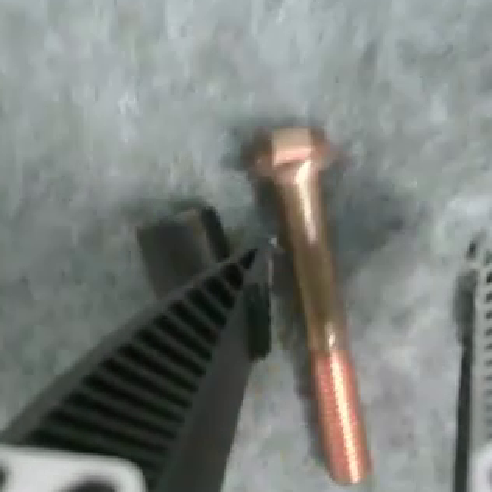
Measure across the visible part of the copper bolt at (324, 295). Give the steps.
Real size ≈ 7.0 cm
Opposite edges: (283, 127), (367, 466)
Size in the image = sqrt((367 - 283)^2 + (466 - 127)^2) = 349 px
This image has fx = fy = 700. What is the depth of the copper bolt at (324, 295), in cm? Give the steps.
Distance from the camera = focal length * real size / size in the image = 700 * 7.0 / 349 = 14.0 cm
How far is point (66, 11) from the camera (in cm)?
16.4
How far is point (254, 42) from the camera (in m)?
0.154
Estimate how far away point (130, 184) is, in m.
0.158
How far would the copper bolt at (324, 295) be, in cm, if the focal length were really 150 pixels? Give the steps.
Distance from the camera = focal length * real size / size in the image = 150 * 7.0 / 349 = 3.0 cm
